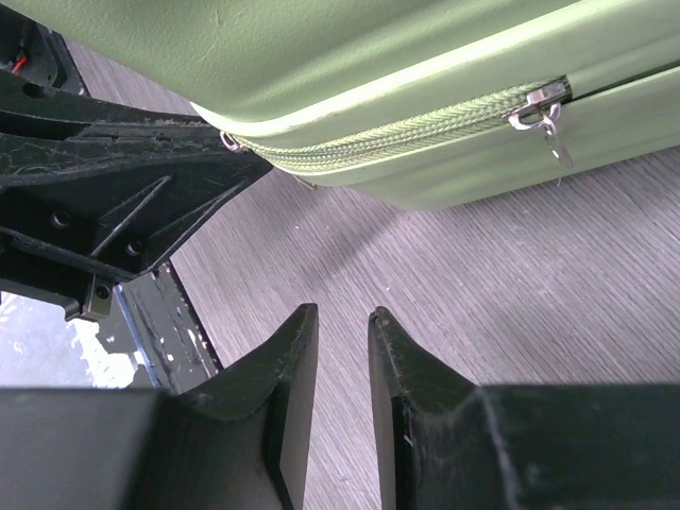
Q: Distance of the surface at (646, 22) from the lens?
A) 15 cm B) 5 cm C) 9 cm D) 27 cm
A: C
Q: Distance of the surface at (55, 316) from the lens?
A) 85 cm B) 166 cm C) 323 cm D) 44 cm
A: D
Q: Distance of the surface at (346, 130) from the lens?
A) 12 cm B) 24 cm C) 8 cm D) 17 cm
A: A
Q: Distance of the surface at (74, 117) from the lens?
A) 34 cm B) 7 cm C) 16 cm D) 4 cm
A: C
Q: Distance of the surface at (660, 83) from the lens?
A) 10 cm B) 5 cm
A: A
